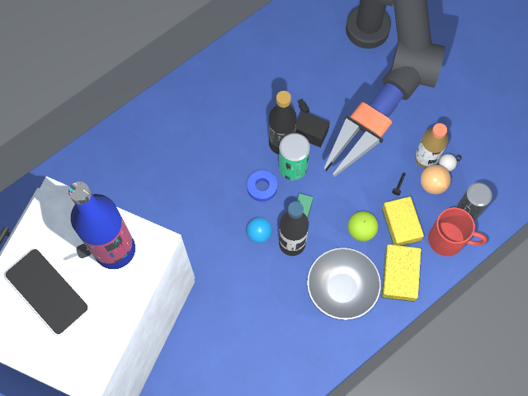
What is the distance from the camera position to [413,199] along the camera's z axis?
1.838 meters

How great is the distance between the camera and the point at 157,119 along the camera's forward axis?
6.259ft

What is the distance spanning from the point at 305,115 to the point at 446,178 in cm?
34.7

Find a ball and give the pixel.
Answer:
[436,179]

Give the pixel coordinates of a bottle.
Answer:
[101,227]

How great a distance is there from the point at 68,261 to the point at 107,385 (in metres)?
0.234

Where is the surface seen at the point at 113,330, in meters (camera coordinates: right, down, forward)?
(-0.264, 0.232, 1.423)

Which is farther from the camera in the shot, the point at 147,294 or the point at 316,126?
the point at 316,126

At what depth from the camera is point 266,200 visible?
1835 millimetres

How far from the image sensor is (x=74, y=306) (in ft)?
4.690

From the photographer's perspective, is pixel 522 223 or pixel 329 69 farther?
pixel 329 69

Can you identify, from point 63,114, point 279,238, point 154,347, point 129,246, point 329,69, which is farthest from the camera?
point 63,114

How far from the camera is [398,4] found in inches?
59.80

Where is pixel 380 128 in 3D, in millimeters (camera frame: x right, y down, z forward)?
(219, -131, 1524)

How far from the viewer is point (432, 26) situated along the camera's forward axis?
1.991 meters

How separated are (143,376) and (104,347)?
263 mm

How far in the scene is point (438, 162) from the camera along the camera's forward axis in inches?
73.58

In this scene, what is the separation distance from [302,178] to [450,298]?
3.100 ft

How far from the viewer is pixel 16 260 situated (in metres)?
1.467
